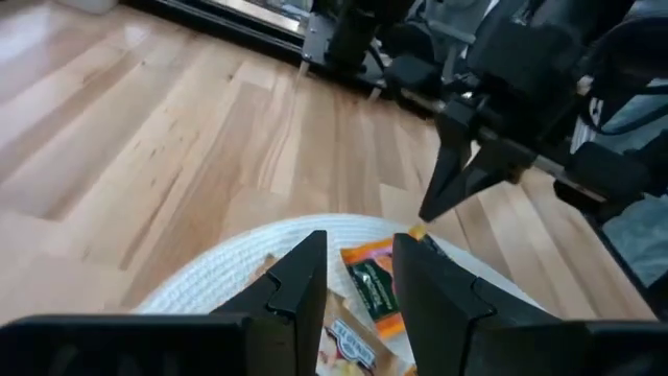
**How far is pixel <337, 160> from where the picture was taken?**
35.0 cm

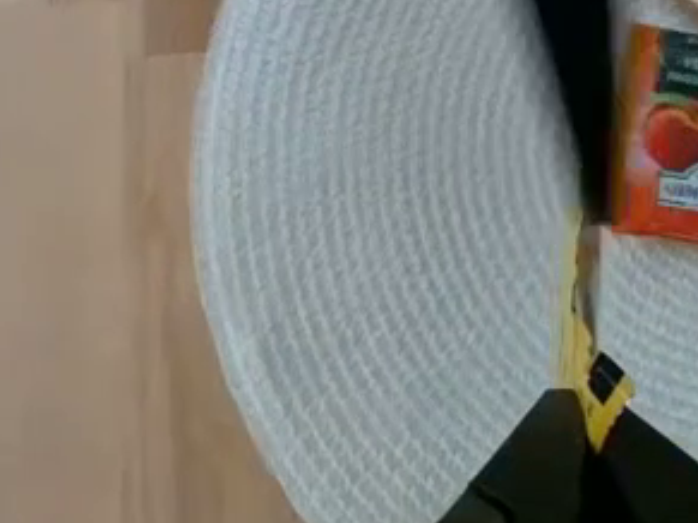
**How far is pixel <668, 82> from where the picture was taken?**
24.6 cm

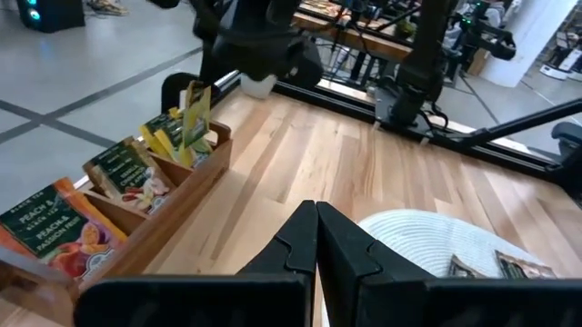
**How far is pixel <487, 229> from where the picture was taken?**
44.0 cm

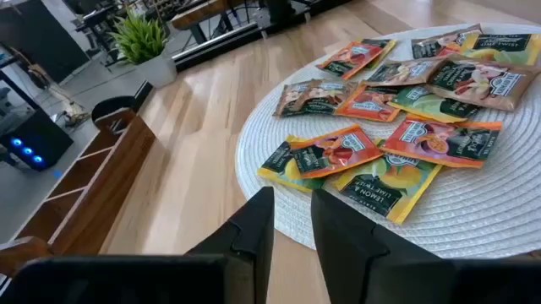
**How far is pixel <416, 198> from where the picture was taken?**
20.5 cm

